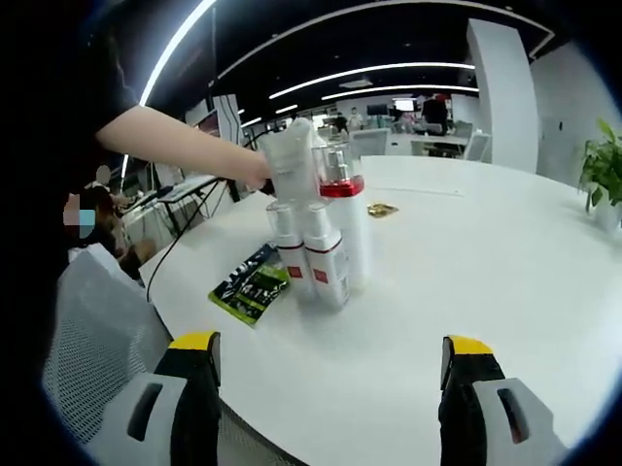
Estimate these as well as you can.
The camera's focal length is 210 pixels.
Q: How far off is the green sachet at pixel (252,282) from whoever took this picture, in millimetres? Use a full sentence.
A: In camera coordinates, the green sachet at pixel (252,282) has a depth of 283mm.
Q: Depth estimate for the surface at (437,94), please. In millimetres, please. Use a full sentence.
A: Measured from the camera, the surface at (437,94) is 3779mm away.
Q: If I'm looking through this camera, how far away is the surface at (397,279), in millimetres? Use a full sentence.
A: In this image, the depth of the surface at (397,279) is roughly 244mm.
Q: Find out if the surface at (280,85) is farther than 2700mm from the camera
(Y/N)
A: Y
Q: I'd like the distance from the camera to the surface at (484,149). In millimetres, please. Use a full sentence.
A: In camera coordinates, the surface at (484,149) has a depth of 1338mm.
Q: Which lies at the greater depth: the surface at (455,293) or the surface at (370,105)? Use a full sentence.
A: Ranking the surface at (455,293) and the surface at (370,105) by depth, the farther comes out as the surface at (370,105).
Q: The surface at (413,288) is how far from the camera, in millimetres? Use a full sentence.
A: The surface at (413,288) is at a depth of 224mm.
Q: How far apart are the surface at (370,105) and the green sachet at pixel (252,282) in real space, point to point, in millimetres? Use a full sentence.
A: The 3D distance between the surface at (370,105) and the green sachet at pixel (252,282) comes to 5735mm.
